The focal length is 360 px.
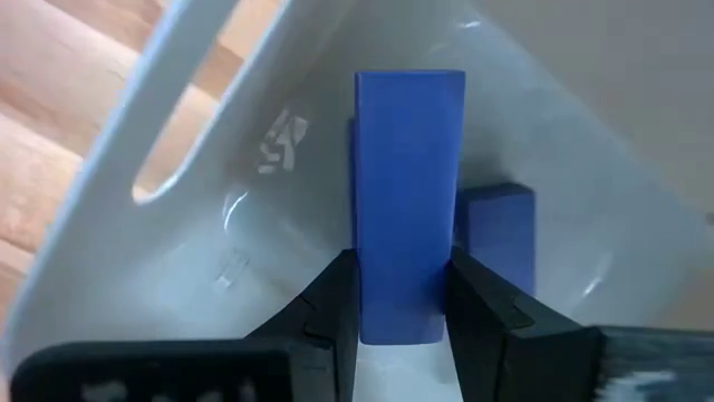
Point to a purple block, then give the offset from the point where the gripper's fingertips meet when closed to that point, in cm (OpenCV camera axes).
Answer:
(409,201), offset (0.0, -1.9, -2.2)

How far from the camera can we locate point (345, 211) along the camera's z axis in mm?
146

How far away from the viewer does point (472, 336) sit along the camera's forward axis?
0.072m

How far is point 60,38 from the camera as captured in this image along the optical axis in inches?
4.91

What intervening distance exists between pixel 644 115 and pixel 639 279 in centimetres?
7.7

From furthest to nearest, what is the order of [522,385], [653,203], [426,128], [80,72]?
[653,203], [80,72], [426,128], [522,385]

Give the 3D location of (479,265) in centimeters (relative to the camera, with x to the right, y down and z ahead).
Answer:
(2.9, 1.6, 9.3)

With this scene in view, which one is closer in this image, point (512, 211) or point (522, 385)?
point (522, 385)

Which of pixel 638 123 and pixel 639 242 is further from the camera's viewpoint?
pixel 639 242

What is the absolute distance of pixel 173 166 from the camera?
0.453ft

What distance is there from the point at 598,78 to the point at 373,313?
0.372 feet

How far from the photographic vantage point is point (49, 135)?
0.435ft

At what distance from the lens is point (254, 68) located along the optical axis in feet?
0.428

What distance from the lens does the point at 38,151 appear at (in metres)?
0.134

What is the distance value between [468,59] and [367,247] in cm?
8.5

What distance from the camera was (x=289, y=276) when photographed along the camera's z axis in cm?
15.2

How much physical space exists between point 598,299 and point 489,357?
13.0cm

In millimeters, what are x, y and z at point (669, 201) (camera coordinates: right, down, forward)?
(129, 0, 151)
